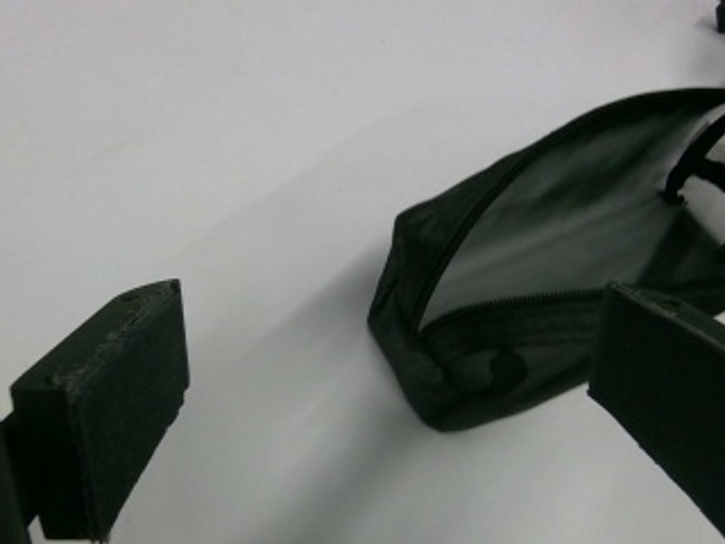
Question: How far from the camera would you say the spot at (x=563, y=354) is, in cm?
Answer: 12.5 cm

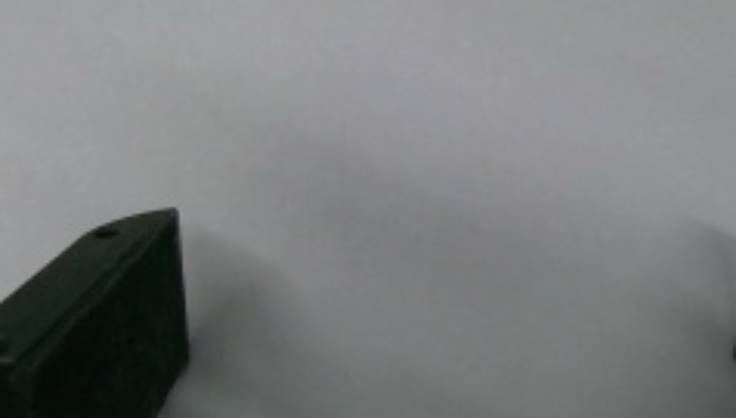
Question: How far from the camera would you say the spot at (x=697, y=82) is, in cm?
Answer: 11.8 cm

